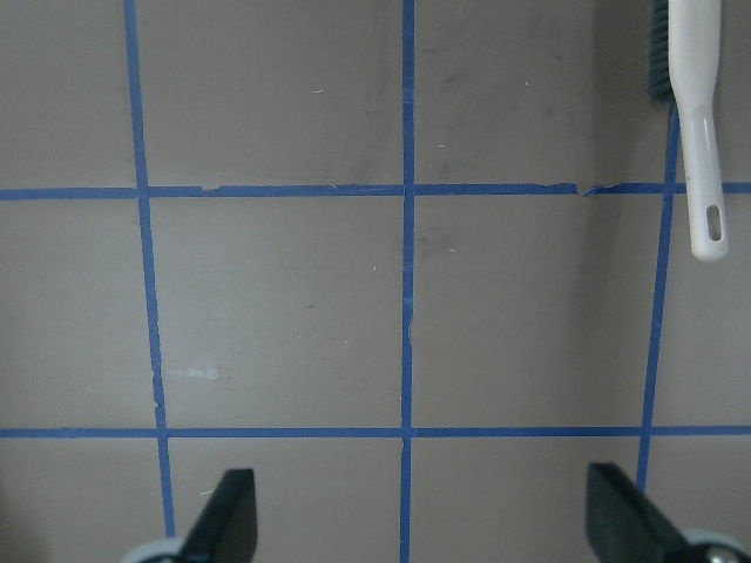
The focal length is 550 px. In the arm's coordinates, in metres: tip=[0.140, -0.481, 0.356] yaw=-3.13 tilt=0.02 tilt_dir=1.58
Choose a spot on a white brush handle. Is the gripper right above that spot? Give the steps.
White brush handle: at (692, 18)
Spot straight below the gripper: (393, 298)
Offset right in the picture ≈ 0.234 m
Offset up in the picture ≈ 0.225 m
Picture right, in the arm's axes = (cos(yaw), sin(yaw)) = (cos(-3.13), sin(-3.13)) = (-1.000, -0.012)
Picture up, in the arm's axes = (-sin(yaw), cos(yaw)) = (0.012, -1.000)
Move = offset right × picture right + offset up × picture up = 0.234 × (-1.000, -0.012) + 0.225 × (0.012, -1.000) = (-0.231, -0.228) m
Goal = tip + move = (0.140, -0.481) + (-0.231, -0.228) = (-0.091, -0.709) m
Length of the move = √((-0.231)² + (-0.228)²) = 0.325 m
Lined up (within 0.02 m)? 0.325 ≥ 0.02, so no
